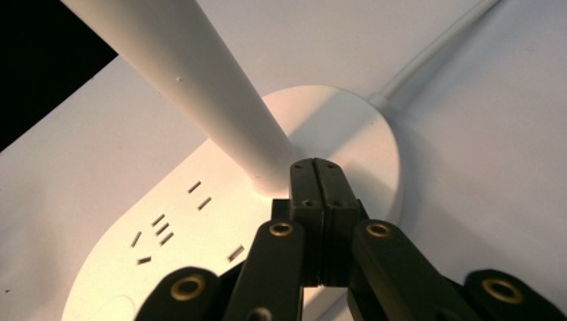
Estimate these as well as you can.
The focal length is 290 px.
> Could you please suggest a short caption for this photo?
Robot gripper above a white device
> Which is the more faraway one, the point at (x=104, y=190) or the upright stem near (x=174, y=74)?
point at (x=104, y=190)
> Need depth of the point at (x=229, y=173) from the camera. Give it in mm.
142
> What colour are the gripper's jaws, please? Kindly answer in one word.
Black
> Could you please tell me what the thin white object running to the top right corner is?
It is a white cable.
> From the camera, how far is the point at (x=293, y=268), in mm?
56
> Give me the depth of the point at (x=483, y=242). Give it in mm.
115
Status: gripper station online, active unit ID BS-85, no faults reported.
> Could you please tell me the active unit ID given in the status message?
BS-85
